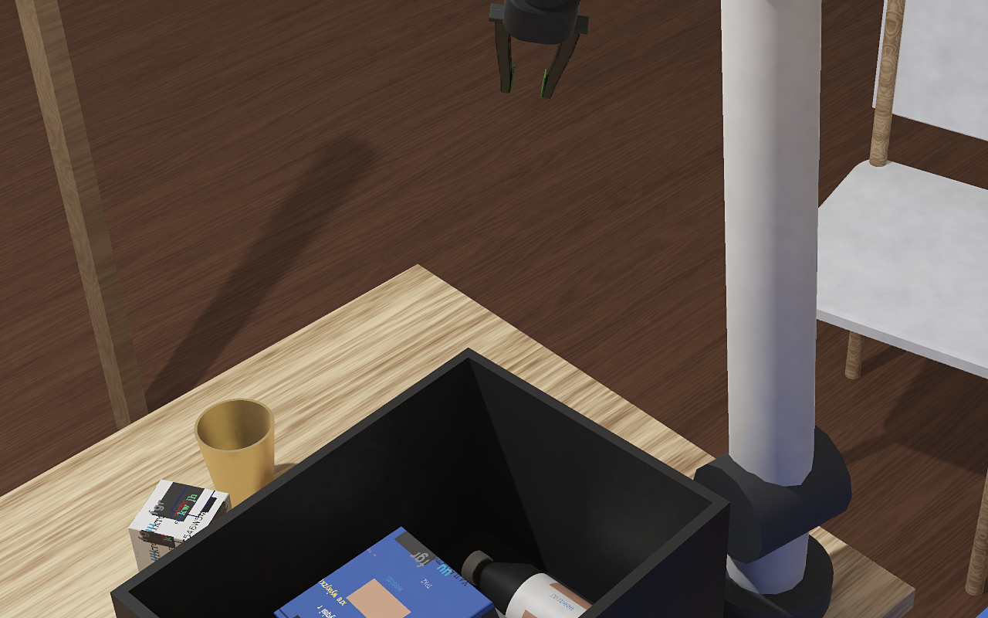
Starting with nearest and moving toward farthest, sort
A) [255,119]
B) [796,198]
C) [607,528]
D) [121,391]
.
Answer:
[796,198], [607,528], [121,391], [255,119]

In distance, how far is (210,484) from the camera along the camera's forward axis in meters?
1.74

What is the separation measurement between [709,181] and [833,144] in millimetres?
307

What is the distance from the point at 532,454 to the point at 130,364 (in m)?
1.53

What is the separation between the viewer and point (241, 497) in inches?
66.53

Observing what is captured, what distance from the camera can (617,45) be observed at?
4078 mm

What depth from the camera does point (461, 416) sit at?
1572 millimetres

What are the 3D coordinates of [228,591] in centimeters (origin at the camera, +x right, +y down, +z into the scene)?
(-22.2, 23.6, 142.6)

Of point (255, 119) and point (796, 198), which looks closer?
point (796, 198)

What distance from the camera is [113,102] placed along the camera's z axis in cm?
396.3

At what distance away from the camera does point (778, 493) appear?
4.805ft

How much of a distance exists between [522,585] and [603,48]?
2.69 metres

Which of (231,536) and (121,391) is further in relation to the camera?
(121,391)

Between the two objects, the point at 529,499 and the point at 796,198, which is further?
the point at 529,499

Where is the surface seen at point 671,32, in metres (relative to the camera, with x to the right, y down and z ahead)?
(0.429, -0.670, 4.117)

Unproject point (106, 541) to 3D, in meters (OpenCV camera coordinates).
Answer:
(-0.384, 0.230, 1.683)

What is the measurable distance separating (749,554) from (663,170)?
2.23 metres

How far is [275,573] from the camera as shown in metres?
1.46

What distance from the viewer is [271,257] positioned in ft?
11.34

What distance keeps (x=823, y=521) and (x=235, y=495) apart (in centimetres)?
57.7

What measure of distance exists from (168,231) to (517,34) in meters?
2.17

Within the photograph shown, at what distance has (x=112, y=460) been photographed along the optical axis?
5.828 feet

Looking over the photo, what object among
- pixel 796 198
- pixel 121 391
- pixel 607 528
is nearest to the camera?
pixel 796 198
